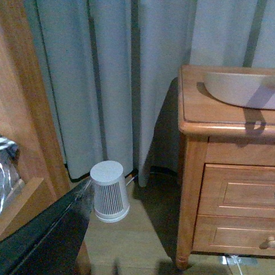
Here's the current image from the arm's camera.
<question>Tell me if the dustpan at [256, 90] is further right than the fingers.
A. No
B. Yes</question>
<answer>B</answer>
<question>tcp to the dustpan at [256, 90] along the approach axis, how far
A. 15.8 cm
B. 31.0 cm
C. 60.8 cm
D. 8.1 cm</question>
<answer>B</answer>
